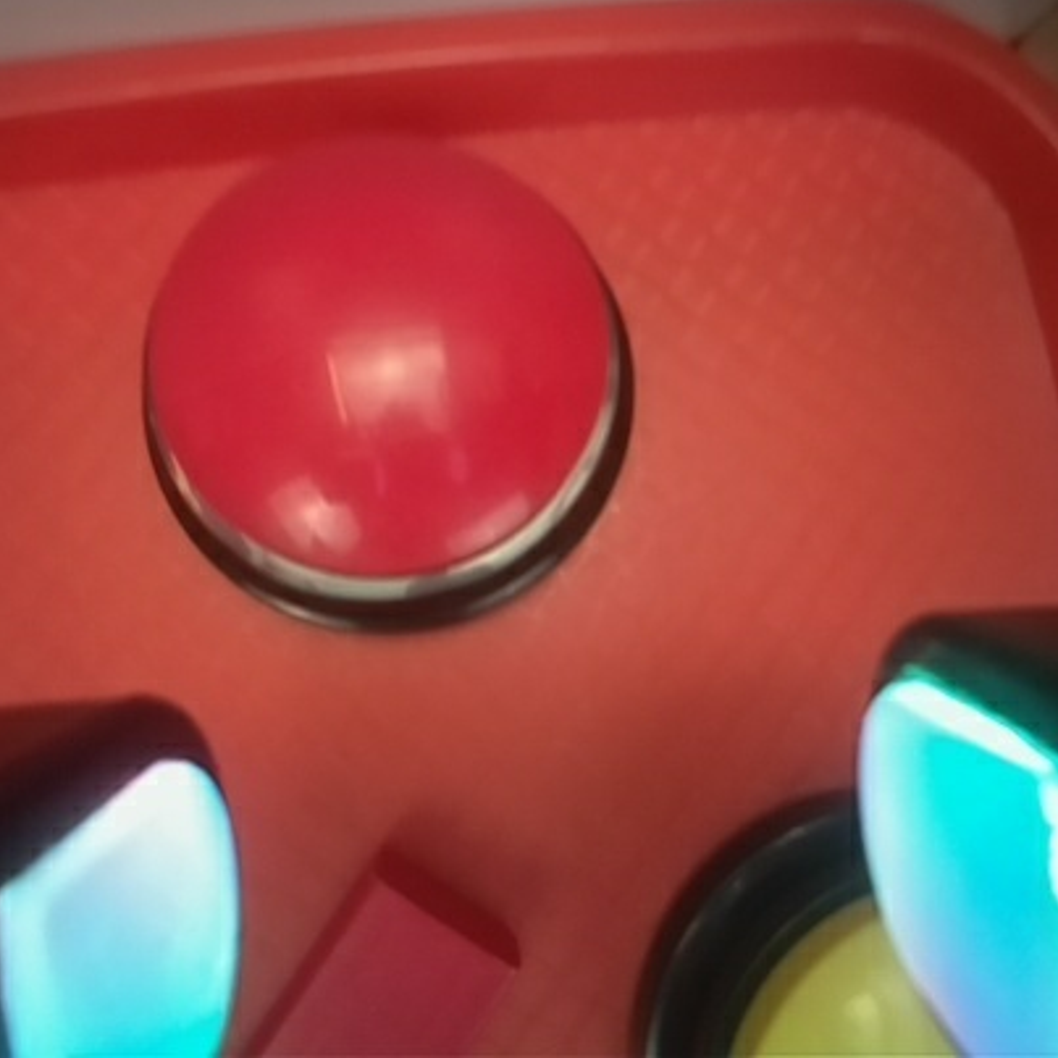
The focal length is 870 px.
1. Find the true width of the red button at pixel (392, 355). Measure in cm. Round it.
7 cm
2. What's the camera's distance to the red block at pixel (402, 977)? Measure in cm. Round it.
That's 13 cm.
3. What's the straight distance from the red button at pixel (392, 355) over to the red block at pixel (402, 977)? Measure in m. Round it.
Estimated: 0.10 m.
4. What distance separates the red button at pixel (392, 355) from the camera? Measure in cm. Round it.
Depth: 13 cm.
